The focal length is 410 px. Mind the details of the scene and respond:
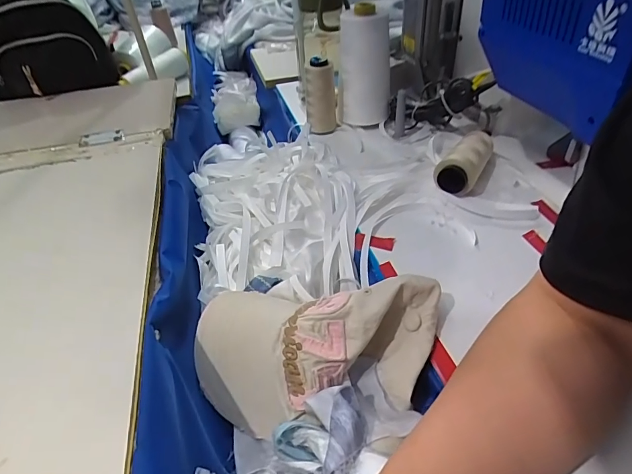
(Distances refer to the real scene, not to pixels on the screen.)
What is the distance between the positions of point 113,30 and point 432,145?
1.282 meters

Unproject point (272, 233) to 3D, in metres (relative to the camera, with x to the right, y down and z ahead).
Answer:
(-0.052, -0.004, 0.485)

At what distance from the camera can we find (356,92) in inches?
25.40

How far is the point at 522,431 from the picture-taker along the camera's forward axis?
0.773ft

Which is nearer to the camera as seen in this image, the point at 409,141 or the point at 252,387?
the point at 252,387

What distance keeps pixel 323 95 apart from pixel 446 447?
0.534 metres

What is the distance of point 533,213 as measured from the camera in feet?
1.536

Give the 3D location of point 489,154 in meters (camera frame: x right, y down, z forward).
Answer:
(0.234, -0.111, 0.546)

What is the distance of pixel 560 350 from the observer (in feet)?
0.858

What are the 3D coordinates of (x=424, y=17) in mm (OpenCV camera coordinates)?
(177, -357, 659)

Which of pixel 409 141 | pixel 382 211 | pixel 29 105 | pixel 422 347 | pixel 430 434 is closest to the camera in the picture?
pixel 430 434

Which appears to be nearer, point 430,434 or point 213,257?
point 430,434

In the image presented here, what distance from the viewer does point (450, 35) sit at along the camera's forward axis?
0.661 metres

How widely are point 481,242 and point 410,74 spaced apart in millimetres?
463

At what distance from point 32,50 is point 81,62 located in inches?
3.16

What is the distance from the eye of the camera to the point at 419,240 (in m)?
0.452

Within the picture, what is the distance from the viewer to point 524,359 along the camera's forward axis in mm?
260

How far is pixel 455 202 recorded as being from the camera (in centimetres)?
50.1

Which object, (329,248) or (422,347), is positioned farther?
(329,248)

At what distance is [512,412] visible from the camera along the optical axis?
238 millimetres

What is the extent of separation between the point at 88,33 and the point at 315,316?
0.742m

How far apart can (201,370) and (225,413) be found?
4.4 centimetres

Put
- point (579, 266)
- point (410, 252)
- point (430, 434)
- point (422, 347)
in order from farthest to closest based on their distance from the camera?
point (410, 252), point (422, 347), point (579, 266), point (430, 434)
